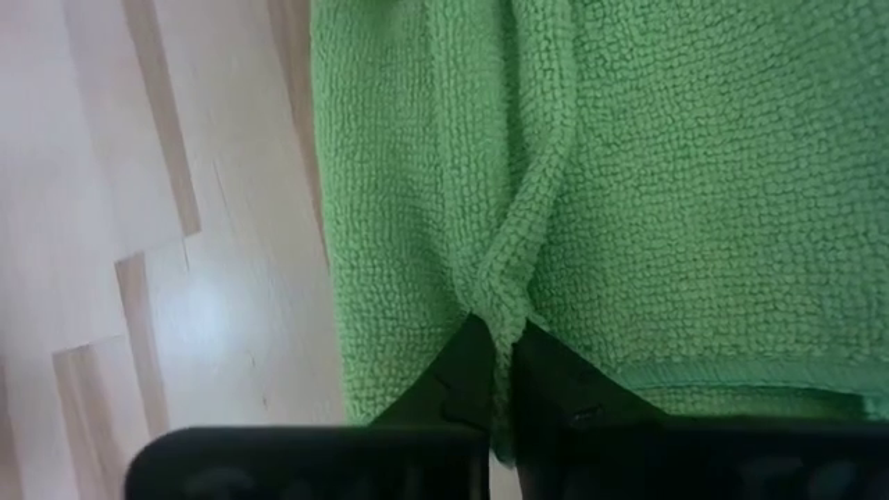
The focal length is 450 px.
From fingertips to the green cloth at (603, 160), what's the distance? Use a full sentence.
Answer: The green cloth at (603, 160) lies roughly 2 in from the fingertips.
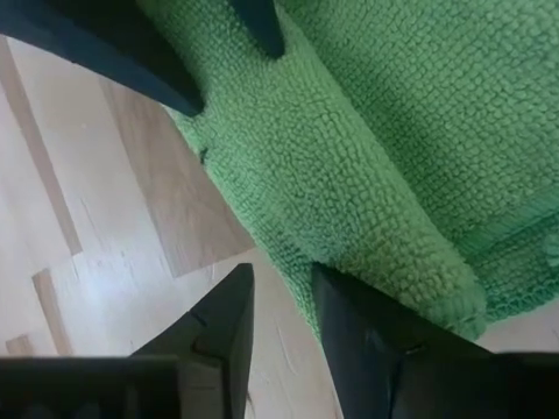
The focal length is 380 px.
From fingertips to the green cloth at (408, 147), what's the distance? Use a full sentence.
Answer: The green cloth at (408, 147) lies roughly 2 in from the fingertips.
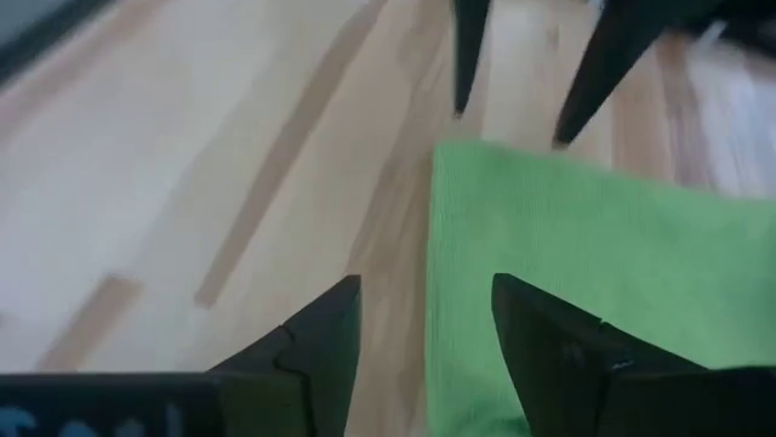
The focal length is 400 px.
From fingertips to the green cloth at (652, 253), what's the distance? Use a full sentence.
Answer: The green cloth at (652, 253) lies roughly 7 in from the fingertips.
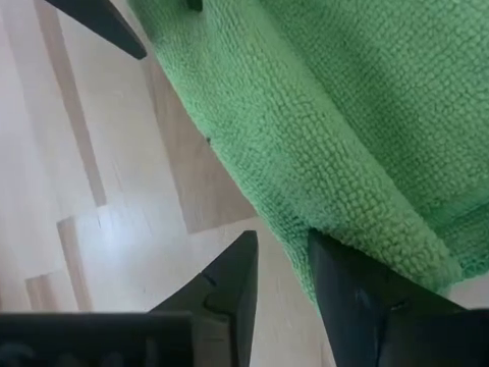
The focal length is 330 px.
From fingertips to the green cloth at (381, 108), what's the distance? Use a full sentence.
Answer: The green cloth at (381, 108) lies roughly 2 in from the fingertips.
